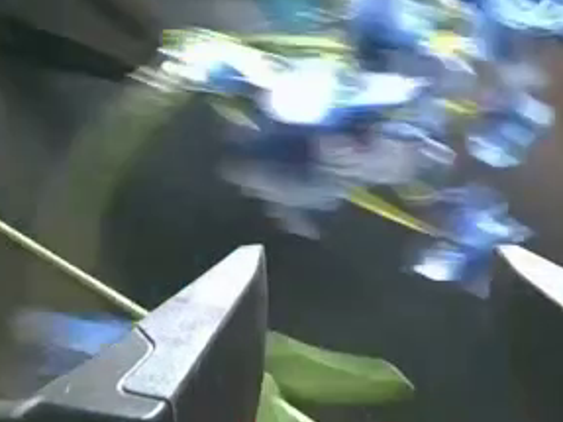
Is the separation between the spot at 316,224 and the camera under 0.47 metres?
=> Yes
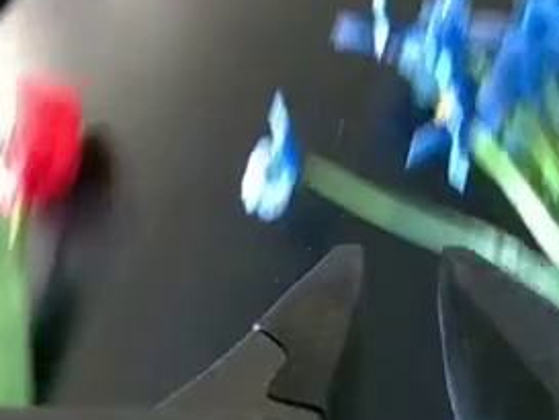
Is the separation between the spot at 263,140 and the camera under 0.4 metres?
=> Yes
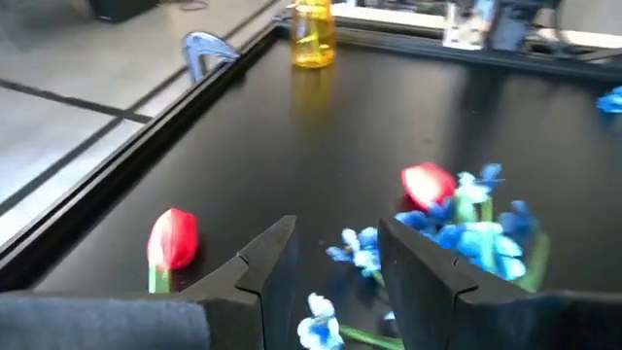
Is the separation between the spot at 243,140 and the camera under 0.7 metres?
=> Yes
